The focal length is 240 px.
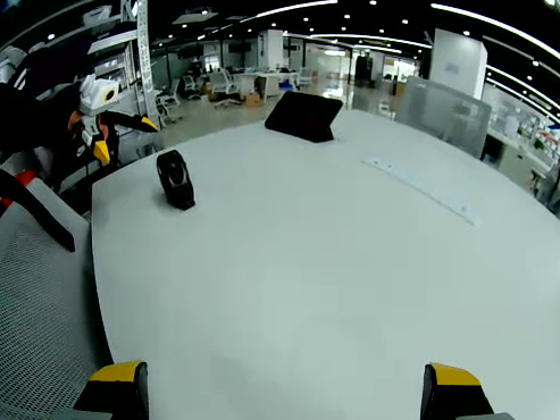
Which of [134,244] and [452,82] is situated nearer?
[134,244]

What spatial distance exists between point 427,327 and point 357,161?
1.289 ft

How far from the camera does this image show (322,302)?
0.757ft

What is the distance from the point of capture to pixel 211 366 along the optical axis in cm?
17.6

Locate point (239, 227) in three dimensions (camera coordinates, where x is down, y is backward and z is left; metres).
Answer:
(0.024, -0.335, 0.058)

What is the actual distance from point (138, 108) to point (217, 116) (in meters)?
2.57

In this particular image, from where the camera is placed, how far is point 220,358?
0.18 metres

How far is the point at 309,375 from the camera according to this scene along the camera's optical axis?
0.17 meters

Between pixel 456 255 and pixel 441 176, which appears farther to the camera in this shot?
pixel 441 176

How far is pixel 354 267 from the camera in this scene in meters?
0.27

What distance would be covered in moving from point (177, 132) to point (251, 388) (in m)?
3.62

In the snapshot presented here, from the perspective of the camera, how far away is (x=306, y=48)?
16.469 feet

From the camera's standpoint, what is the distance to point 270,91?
447.4 centimetres

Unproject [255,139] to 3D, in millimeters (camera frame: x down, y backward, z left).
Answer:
(-200, -653, 70)

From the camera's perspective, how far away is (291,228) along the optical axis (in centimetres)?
33.0

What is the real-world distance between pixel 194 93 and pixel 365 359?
19.282ft

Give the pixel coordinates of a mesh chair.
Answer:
[22,299]

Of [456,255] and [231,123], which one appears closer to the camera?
[456,255]

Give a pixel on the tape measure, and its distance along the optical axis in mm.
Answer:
(174, 177), 387 mm
